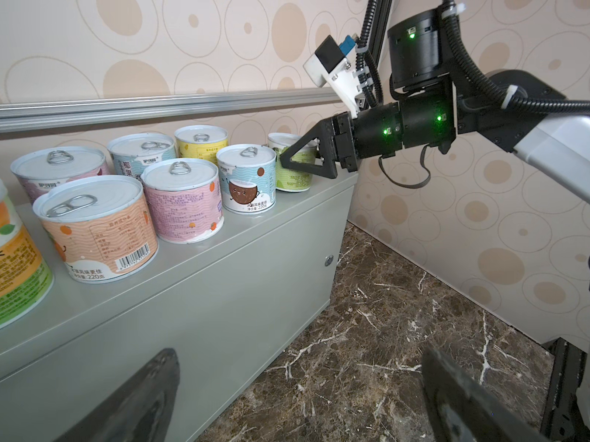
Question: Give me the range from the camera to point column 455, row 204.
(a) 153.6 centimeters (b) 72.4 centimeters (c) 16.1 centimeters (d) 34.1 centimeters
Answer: b

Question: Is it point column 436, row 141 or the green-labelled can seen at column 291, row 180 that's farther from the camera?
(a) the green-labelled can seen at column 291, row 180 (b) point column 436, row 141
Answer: a

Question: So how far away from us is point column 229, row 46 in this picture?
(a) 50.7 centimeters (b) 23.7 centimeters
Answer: a

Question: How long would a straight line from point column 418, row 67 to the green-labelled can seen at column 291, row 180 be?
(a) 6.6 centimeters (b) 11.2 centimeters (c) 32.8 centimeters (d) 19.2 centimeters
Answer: d

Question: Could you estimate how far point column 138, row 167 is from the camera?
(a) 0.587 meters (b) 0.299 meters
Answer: b

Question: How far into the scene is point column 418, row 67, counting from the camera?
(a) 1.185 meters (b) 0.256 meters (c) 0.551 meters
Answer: b

